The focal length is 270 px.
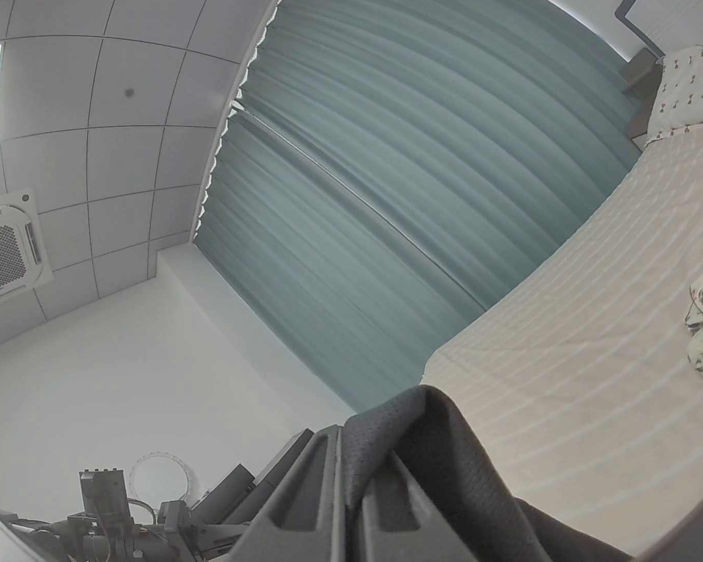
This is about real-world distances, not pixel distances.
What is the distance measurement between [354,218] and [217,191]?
1503 mm

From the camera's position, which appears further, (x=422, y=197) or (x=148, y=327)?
(x=148, y=327)

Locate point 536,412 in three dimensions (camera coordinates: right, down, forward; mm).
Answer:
(418, 289, 487)

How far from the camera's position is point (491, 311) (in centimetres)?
123.3

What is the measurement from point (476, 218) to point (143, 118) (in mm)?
2370

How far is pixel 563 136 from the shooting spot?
109.6 cm

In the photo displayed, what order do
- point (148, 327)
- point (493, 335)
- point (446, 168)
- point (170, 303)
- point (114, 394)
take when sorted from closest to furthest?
point (493, 335)
point (446, 168)
point (114, 394)
point (148, 327)
point (170, 303)

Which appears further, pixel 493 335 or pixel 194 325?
pixel 194 325

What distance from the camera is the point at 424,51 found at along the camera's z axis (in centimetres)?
124.6

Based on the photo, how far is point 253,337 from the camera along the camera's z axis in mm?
2458

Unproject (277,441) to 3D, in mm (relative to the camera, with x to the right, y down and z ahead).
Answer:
(-678, 1478, 2160)

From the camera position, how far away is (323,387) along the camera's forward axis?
247.8cm

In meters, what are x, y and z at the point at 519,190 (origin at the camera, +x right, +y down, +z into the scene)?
(0.933, -0.501, 1.303)

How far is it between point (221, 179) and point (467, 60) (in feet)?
7.268

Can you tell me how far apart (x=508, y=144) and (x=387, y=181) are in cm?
74.7

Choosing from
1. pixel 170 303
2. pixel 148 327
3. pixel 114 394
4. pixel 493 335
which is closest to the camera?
pixel 493 335

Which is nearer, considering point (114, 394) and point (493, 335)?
point (493, 335)

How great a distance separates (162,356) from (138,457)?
0.958 meters

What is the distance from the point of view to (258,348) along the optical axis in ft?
7.894

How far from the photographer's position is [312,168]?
1841mm

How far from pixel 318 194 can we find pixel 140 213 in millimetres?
1671

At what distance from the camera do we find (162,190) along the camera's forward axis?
2034 mm

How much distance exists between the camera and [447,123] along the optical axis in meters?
1.354
